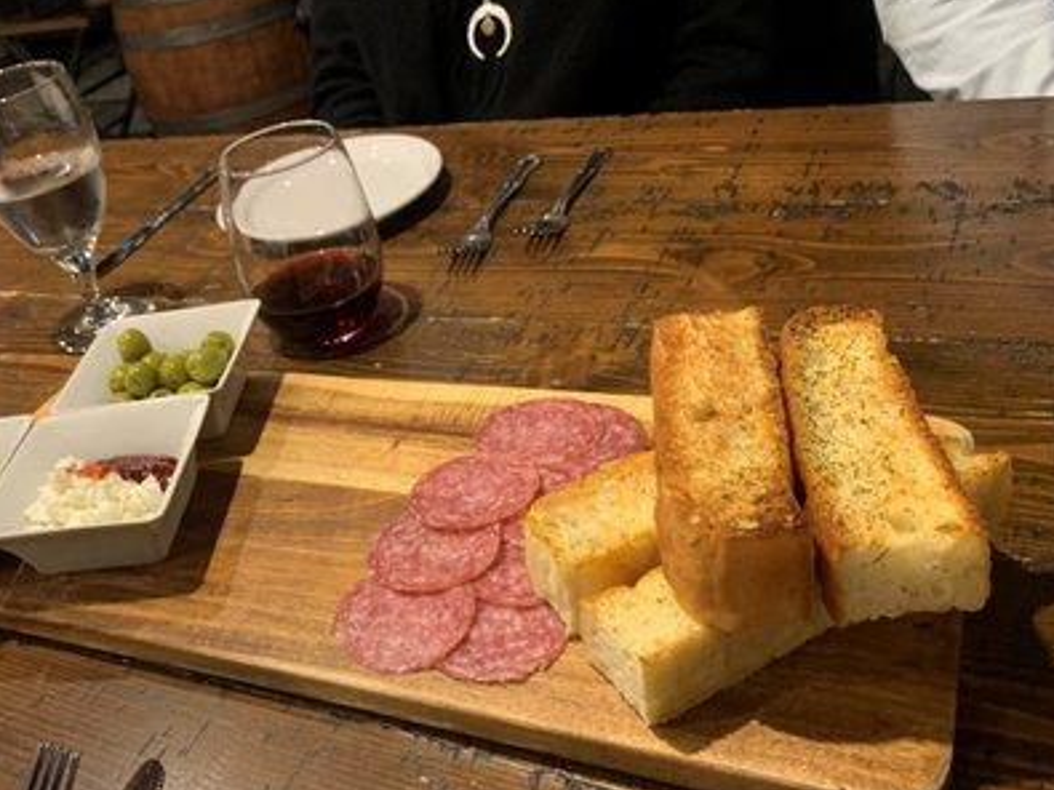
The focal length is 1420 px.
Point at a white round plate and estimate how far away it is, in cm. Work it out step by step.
Pixel: (388, 172)
Endpoints: (217, 214), (441, 158)
Apparent size = sqrt((441 - 217)^2 + (214 - 158)^2) = 231 px
Real size ≈ 14.7 cm
Distance from the camera = focal length * real size / apparent size = 1420 * 14.7 / 231 = 90.4 cm
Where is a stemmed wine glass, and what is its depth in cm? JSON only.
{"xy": [41, 177], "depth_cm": 80.2}
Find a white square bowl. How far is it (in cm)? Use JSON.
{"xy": [92, 444], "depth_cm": 68.0}
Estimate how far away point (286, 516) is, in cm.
64.7
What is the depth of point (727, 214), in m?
0.773
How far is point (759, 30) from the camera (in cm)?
103.1
